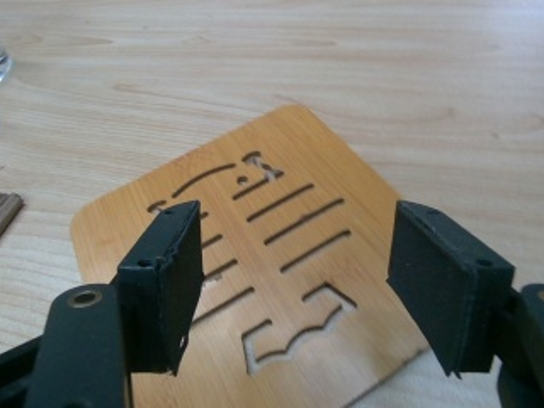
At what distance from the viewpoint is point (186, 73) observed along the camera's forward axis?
9.82 inches

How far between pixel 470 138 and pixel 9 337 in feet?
0.756

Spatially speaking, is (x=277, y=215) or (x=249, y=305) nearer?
(x=249, y=305)

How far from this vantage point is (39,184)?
206 mm

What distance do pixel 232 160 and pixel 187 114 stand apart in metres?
0.052

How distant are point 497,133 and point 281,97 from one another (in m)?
0.116

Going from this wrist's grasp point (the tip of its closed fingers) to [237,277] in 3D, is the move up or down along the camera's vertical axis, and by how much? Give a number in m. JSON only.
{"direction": "down", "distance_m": 0.025}

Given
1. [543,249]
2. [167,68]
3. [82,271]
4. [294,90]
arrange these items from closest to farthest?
[543,249] < [82,271] < [294,90] < [167,68]

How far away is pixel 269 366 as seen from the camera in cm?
13.5

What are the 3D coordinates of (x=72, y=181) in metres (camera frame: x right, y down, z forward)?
(-0.112, -0.013, 0.204)

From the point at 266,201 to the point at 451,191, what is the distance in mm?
85

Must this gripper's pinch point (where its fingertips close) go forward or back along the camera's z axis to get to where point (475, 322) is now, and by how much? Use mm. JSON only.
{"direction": "back", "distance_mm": 43}

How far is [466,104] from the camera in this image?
198mm

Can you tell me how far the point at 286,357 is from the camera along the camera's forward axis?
0.446 ft

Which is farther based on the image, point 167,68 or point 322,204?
point 167,68

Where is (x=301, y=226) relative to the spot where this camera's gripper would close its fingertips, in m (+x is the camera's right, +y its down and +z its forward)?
(0.007, 0.004, 0.055)

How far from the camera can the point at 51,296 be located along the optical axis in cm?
16.3

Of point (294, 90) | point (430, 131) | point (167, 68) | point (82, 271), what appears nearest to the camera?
point (82, 271)

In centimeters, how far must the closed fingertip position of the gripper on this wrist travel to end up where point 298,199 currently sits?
6.4

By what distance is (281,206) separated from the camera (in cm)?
17.4

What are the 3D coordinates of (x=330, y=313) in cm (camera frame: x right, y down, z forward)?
(2.3, 4.2, 14.3)

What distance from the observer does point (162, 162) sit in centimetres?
20.3

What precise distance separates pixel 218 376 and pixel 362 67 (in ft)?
0.627

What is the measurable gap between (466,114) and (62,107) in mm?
250

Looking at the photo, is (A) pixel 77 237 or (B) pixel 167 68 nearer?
(A) pixel 77 237

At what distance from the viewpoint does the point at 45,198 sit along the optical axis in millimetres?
199

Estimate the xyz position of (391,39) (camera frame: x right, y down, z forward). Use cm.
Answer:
(7.8, -10.7, 24.1)
